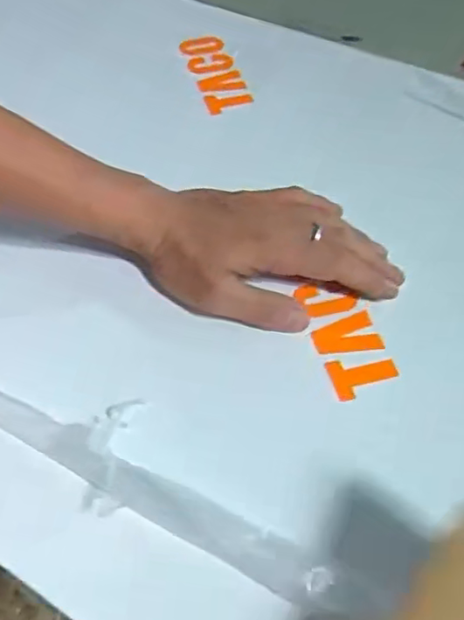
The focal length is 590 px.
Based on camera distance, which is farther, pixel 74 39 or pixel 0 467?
pixel 74 39

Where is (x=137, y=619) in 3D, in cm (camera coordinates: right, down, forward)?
(-4.7, 15.2, 29.9)

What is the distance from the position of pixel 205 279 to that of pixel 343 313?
97mm

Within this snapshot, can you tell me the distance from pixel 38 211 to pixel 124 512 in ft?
0.585

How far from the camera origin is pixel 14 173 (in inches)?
12.32

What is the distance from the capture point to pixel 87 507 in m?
0.322

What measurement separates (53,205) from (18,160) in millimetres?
35

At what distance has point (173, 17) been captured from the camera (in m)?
0.631

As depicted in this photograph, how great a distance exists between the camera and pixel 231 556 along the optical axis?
1.025 feet

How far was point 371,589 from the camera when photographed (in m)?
0.292

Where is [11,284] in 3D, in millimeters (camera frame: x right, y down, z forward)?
(-153, -18, 397)

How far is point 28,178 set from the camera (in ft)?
1.040

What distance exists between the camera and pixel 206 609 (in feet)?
0.990

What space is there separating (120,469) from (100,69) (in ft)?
1.994

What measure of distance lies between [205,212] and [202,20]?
0.339 m

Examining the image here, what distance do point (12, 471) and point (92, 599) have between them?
0.081m

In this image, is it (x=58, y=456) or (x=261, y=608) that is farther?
(x=58, y=456)

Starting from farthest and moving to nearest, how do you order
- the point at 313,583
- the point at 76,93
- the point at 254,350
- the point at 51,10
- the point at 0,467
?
the point at 76,93 > the point at 51,10 > the point at 254,350 > the point at 0,467 > the point at 313,583

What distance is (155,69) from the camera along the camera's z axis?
0.734m

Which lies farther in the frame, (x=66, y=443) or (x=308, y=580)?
(x=66, y=443)

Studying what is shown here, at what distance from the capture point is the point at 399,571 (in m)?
0.296

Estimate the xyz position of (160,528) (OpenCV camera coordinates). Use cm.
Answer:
(-3.9, 11.5, 31.8)

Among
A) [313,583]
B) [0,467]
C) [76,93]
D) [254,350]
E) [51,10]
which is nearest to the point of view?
[313,583]
